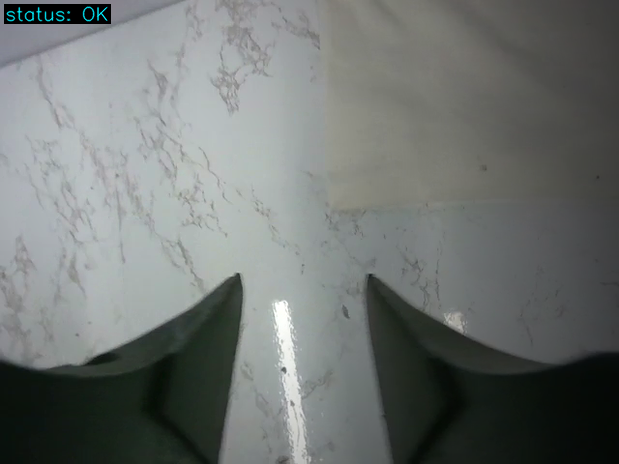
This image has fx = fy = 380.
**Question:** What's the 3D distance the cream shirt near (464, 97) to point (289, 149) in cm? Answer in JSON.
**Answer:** {"value_cm": 15.9}

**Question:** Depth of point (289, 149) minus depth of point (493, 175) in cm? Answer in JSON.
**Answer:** {"value_cm": 5.3}

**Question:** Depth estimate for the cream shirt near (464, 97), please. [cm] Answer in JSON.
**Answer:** {"value_cm": 31.5}

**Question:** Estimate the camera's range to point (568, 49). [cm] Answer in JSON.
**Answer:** {"value_cm": 29.4}

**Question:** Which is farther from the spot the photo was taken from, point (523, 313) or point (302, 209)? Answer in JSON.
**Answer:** {"value": "point (302, 209)"}

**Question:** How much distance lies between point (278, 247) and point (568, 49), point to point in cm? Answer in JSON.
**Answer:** {"value_cm": 28.9}

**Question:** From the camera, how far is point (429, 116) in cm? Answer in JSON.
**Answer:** {"value_cm": 32.3}

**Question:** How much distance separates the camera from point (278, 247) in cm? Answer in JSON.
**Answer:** {"value_cm": 35.8}

